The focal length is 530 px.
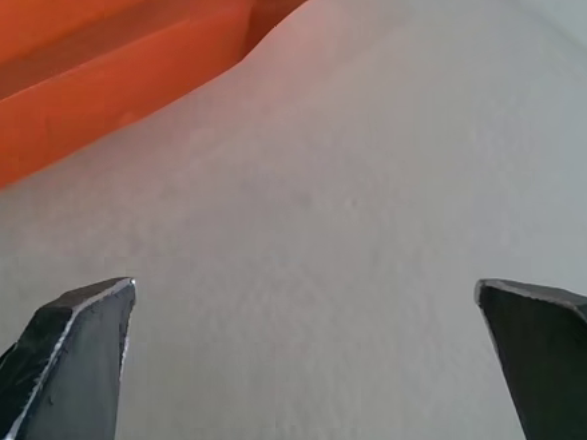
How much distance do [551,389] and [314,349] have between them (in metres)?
0.076

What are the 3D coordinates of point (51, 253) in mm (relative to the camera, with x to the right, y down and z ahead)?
(-72, 10, 153)

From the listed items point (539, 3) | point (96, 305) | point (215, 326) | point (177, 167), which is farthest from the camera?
point (539, 3)

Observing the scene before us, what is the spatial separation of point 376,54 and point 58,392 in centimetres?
17.2

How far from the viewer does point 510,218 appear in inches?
6.92

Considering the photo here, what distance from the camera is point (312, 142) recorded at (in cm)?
18.1

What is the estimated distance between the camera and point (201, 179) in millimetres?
169

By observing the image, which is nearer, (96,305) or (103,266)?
(96,305)

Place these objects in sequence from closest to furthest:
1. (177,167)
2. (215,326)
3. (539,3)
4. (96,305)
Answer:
(96,305) < (215,326) < (177,167) < (539,3)

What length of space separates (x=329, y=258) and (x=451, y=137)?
67mm

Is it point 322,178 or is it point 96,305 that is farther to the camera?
point 322,178

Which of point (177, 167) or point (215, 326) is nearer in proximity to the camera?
point (215, 326)

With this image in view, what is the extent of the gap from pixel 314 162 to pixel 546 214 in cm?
8.0

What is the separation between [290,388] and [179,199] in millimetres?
67

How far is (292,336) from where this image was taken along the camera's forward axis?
5.86 inches

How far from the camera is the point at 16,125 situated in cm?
15.4

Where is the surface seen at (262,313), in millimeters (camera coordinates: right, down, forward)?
(-9, 27, 151)

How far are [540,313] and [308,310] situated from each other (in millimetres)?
79

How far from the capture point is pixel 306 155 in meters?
0.178

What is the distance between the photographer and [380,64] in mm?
199

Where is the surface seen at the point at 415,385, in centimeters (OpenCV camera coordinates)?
(3.4, 4.6, 14.6)

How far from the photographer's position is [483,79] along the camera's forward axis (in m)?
0.202

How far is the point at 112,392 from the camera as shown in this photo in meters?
0.089
